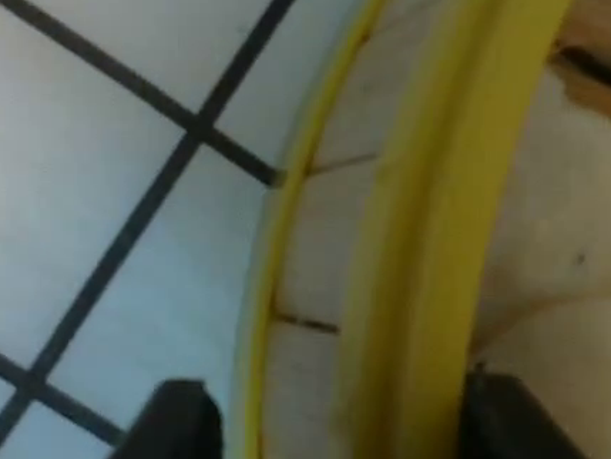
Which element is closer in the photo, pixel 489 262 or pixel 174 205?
pixel 489 262

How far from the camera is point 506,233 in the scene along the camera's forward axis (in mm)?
126

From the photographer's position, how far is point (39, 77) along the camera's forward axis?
16.1 centimetres

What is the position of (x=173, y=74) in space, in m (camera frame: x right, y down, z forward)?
(-0.017, -0.020, 0.165)

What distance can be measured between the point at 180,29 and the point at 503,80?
0.063 m

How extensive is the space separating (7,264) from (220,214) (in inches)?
1.07

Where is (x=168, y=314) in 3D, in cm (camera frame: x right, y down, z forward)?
(-1.7, 1.1, 16.4)

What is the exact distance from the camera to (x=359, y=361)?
0.118 metres

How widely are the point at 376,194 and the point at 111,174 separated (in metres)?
0.052

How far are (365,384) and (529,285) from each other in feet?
0.073

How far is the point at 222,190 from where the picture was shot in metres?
0.166

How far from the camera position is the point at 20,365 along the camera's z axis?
160mm

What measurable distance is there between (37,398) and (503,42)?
7.8cm

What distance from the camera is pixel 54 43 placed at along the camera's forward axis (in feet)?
0.530

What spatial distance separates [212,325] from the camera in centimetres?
16.5

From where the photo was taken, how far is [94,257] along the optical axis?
0.532 feet

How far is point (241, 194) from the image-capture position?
16.6 centimetres

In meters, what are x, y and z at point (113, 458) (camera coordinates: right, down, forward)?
(-0.015, 0.017, 0.100)

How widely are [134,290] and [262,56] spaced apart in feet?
0.114
